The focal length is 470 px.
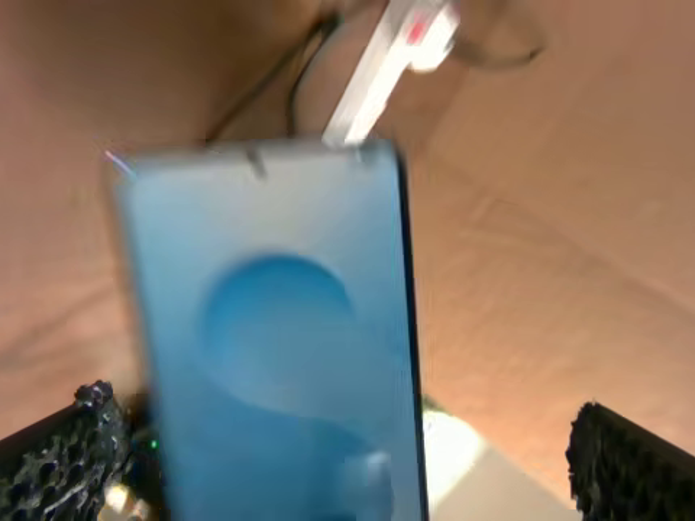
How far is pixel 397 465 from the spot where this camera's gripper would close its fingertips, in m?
0.048

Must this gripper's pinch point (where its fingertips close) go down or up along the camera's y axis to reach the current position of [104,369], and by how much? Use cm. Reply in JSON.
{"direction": "down", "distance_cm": 5.5}

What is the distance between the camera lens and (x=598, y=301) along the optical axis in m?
0.794

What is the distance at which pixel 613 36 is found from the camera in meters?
0.707

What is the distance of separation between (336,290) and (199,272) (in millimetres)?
35

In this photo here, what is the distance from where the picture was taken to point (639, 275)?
29.97 inches

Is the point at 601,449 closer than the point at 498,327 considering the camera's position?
Yes

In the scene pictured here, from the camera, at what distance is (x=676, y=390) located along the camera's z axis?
76.7 centimetres

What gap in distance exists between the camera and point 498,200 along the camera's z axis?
0.831 metres

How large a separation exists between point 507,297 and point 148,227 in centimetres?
82.1

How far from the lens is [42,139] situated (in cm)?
21.3

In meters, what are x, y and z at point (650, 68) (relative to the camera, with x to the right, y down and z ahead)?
(0.454, -0.287, 0.696)

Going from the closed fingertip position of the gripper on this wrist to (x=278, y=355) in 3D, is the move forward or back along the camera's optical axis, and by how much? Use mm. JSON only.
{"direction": "forward", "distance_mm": 29}

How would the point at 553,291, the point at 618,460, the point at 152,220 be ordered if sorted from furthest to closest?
the point at 553,291 > the point at 152,220 > the point at 618,460

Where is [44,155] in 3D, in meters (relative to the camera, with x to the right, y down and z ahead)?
(-0.142, -0.049, 0.219)

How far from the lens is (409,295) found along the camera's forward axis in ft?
0.420

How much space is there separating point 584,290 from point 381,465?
0.777 meters

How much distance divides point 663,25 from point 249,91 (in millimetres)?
674

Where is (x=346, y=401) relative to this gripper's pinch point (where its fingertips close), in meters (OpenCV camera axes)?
(0.000, 0.005, 0.033)

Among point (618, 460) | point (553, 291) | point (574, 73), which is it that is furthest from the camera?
point (553, 291)

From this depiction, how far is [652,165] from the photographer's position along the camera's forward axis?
72.4 cm

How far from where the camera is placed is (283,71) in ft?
1.133

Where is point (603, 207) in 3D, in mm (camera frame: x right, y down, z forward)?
(418, -86, 764)

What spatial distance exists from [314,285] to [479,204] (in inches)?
30.44

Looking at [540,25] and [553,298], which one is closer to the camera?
[540,25]

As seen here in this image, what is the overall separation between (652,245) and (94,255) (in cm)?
78.9

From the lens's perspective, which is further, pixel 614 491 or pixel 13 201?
pixel 13 201
